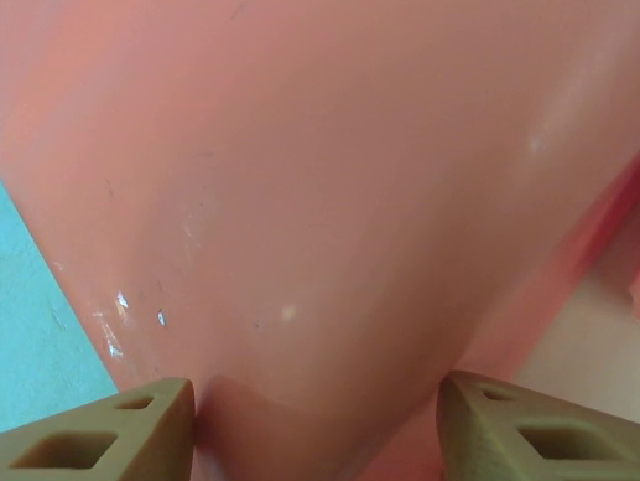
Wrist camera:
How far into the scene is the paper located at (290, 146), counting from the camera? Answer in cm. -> Looks like 9.1 cm.
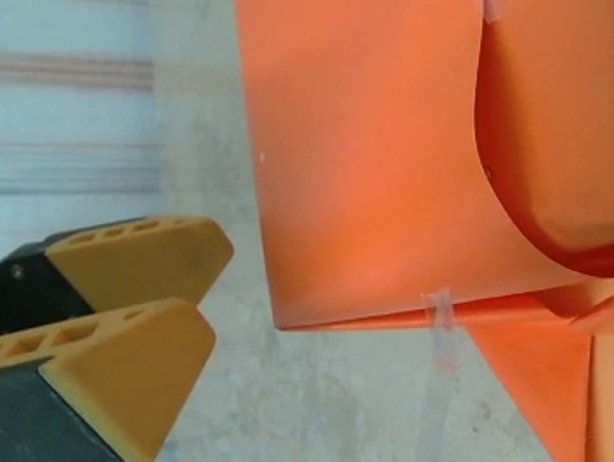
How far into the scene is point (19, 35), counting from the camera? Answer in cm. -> Looks like 69.0 cm.
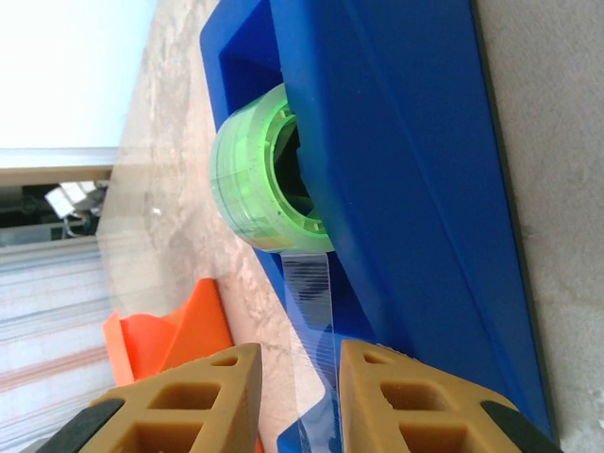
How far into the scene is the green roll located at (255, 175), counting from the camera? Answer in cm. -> Looks like 8.2 cm.
